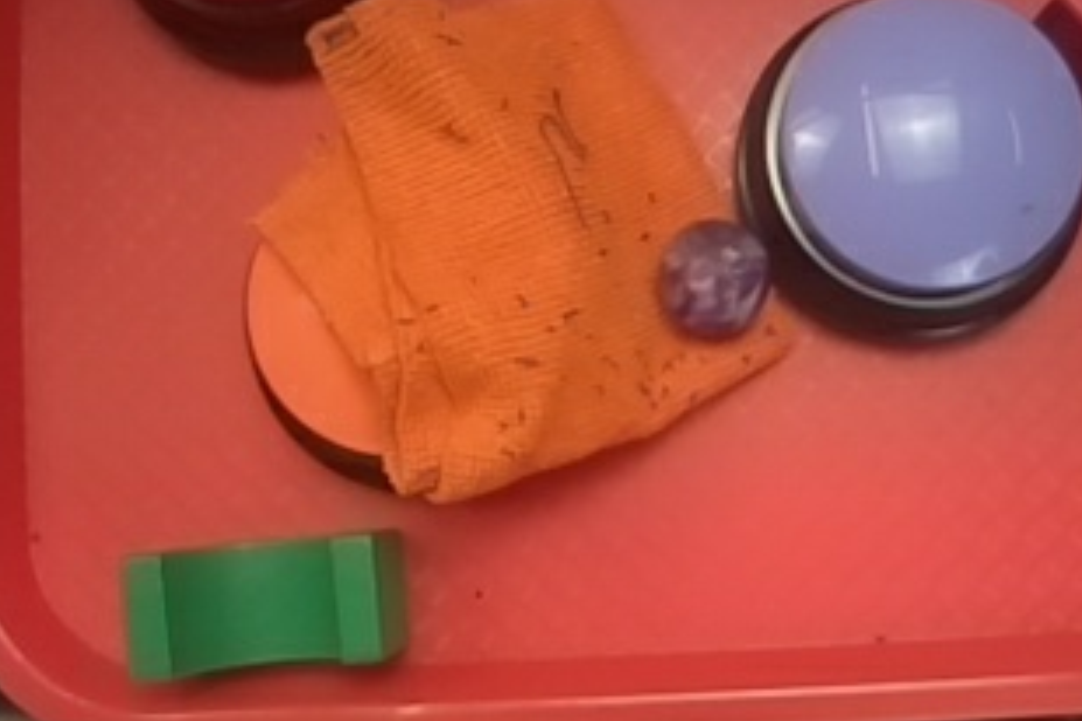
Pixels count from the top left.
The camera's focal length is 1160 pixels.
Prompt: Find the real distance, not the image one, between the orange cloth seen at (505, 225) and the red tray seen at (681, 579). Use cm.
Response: 9.6 cm

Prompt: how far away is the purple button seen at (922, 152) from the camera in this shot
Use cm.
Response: 25.7 cm

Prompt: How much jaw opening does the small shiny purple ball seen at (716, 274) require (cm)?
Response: 2.5 cm

